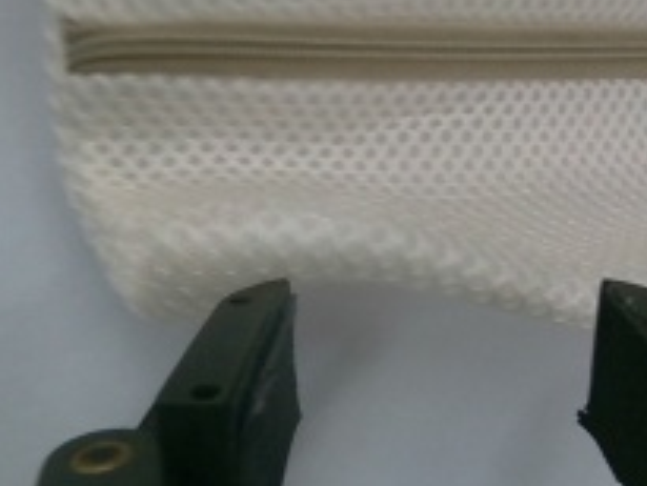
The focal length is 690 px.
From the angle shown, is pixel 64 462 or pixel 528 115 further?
pixel 528 115

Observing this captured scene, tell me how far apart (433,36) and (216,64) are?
55 millimetres

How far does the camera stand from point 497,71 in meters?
0.171

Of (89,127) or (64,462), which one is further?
(89,127)

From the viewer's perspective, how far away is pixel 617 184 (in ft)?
0.591

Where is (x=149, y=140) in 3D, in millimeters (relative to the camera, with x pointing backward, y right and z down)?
(-140, -34, -20)

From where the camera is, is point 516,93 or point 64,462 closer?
point 64,462

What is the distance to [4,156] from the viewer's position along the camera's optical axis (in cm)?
16.4

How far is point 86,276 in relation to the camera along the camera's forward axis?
0.157 metres

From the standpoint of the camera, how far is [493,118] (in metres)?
0.171

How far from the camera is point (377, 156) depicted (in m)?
0.165

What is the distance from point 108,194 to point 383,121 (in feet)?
0.212

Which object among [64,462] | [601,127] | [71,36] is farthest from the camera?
[601,127]

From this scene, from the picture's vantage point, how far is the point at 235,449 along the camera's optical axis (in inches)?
2.83

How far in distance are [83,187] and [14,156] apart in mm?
40

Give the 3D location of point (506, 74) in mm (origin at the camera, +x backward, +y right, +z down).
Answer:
(-172, 46, -42)

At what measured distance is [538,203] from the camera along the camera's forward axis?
0.173 m

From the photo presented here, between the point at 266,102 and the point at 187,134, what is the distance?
0.019m

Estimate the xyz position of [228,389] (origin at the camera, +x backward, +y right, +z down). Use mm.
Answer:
(-75, -10, 16)

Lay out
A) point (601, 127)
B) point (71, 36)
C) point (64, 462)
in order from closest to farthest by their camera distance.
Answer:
point (64, 462)
point (71, 36)
point (601, 127)

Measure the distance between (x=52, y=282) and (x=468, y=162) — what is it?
0.101 metres

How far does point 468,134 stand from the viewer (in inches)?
6.67
